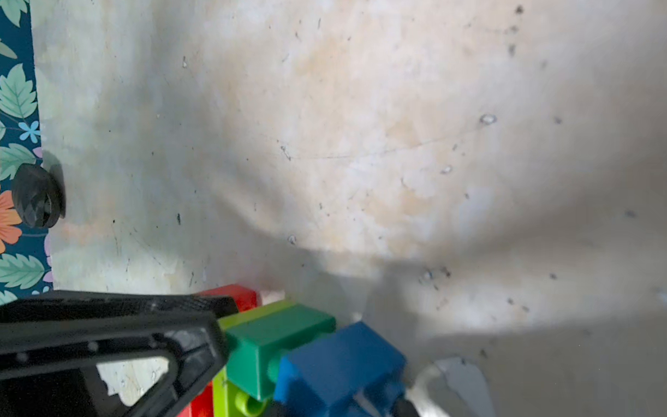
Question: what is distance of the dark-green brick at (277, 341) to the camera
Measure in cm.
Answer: Depth: 11.1 centimeters.

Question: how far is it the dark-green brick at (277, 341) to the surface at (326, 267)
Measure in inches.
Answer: ~1.1 inches

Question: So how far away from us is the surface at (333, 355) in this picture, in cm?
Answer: 9.9 centimeters from the camera.

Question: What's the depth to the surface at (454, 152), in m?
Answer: Looks like 0.090 meters.

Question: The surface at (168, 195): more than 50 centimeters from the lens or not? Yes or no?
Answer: no

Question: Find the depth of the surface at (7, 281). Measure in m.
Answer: Estimated at 0.593 meters.

